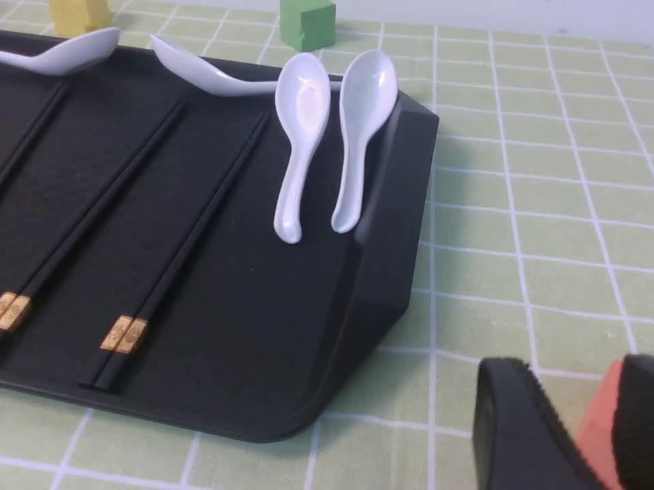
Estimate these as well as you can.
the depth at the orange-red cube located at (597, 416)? ~10.2 in
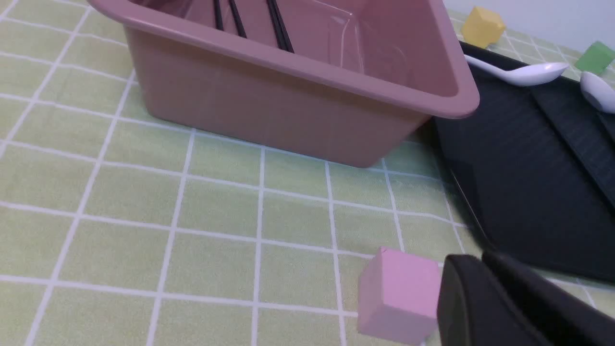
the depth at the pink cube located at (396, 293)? ~8.6 in
